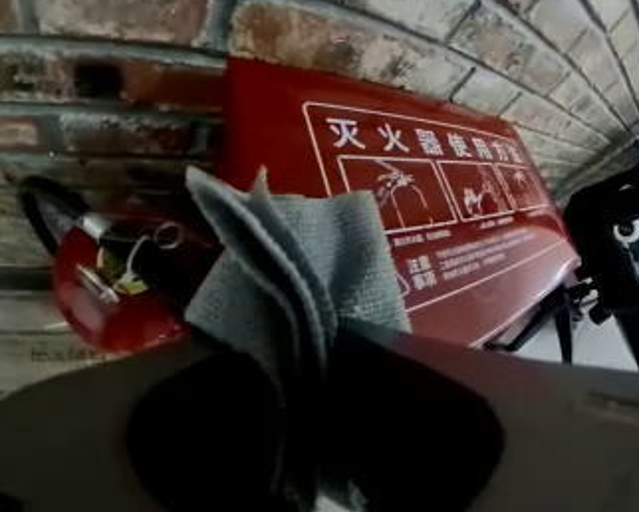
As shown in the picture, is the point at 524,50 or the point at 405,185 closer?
the point at 405,185

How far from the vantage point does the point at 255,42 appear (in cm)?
16.0

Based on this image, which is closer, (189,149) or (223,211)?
(223,211)

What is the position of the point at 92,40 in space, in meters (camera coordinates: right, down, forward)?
(-0.138, -0.122, 0.118)

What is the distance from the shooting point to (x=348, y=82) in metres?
0.184

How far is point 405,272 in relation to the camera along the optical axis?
15.9 centimetres

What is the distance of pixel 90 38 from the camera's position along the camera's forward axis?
0.382 ft

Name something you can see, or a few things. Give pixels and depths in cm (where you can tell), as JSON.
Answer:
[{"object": "black chair", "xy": [602, 211]}, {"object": "red extinguisher", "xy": [110, 282], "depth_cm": 16.7}, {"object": "folded grey cloth", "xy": [296, 264]}]

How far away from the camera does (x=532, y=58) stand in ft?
0.810

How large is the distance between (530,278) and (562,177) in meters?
0.922

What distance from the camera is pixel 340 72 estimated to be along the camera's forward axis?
0.680ft

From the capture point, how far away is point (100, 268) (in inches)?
6.78

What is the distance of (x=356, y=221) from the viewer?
12.1 cm

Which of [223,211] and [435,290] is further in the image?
[435,290]

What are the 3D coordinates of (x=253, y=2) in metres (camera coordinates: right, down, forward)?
(-0.038, -0.148, 0.132)

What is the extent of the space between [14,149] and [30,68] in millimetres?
97

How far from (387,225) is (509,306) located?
0.363 ft

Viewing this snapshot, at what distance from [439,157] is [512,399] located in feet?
0.631
